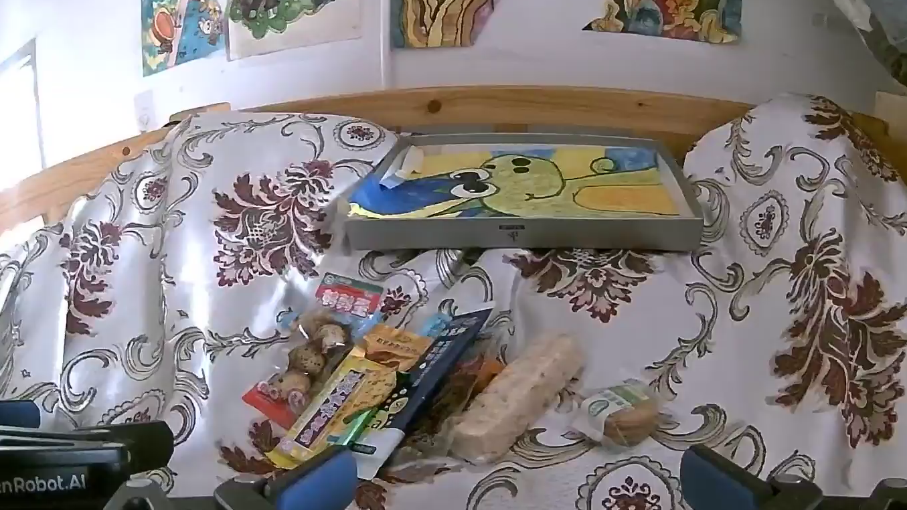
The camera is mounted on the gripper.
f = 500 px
camera-relative depth of the grey tray near 527,236 versus the small round biscuit pack: closer or farther?
(a) farther (b) closer
a
Is a finger opening of 7.2 cm wide enough for the pale puffed-rice bar?
(a) No (b) Yes
b
What 3D move in camera directions (left/right, up/down, forward/back) takes the pale puffed-rice bar near 520,397 to the position of the small round biscuit pack near 624,413?
(a) 6.5 cm to the left / 0.8 cm down / 2.4 cm back (b) 6.5 cm to the right / 0.8 cm down / 2.4 cm back
b
Judging by the image, which way, down or up, should the pale puffed-rice bar go to reach the grey tray near 527,236?
(a) up (b) down
a
